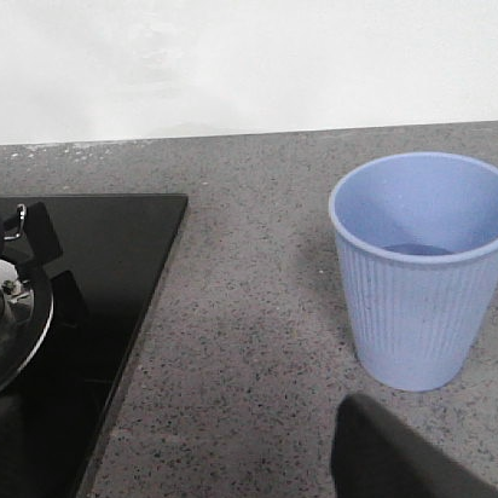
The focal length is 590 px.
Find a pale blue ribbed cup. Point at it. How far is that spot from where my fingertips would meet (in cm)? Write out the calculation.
Where the fingertips would meet: at (192, 439), depth ~ 11.7 cm
Pale blue ribbed cup: at (427, 223), depth ~ 31.6 cm
Ahead = object depth - fingertip depth = 31.6 - 11.7 = 19.9 cm
Right of the fingertips ~ 12.9 cm
Down from the fingertips ~ -6.0 cm
Total distance = sqrt(ahead**2 + right**2 + down**2) = sqrt(19.9**2 + 12.9**2 + (-6.0)**2) = 24.5 cm
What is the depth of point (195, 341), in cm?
38.0
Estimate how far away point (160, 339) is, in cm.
38.8
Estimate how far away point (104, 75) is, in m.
0.549
